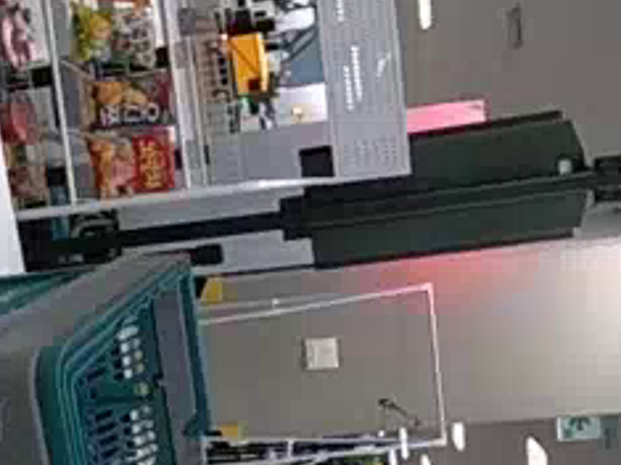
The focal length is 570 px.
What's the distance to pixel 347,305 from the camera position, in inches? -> Around 90.8 inches.
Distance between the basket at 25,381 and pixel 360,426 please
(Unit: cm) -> Around 225.0 centimetres.
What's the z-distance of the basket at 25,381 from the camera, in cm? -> Around 23.5 centimetres.
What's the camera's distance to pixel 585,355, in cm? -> Around 232.2 centimetres.
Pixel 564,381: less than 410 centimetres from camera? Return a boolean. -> True
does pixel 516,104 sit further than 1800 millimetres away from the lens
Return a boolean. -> True
